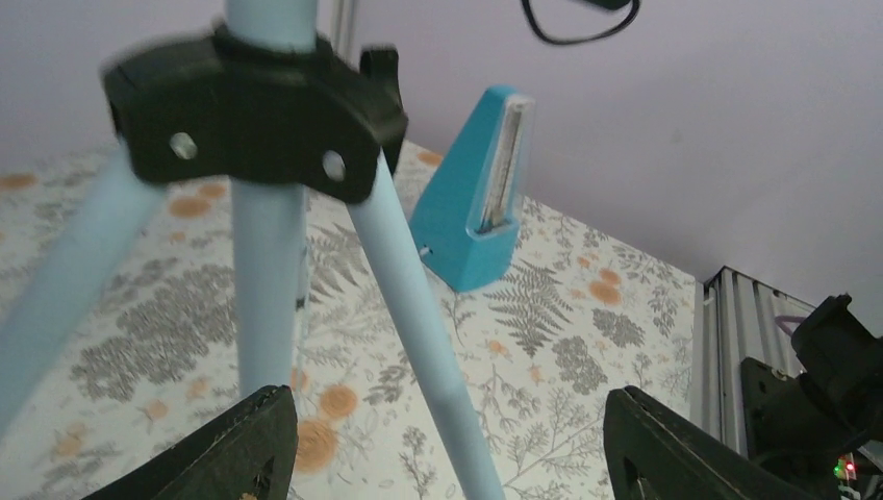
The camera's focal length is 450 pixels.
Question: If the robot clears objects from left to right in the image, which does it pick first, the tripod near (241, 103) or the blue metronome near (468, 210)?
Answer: the tripod

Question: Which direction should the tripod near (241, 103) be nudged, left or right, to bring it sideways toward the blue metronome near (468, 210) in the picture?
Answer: right

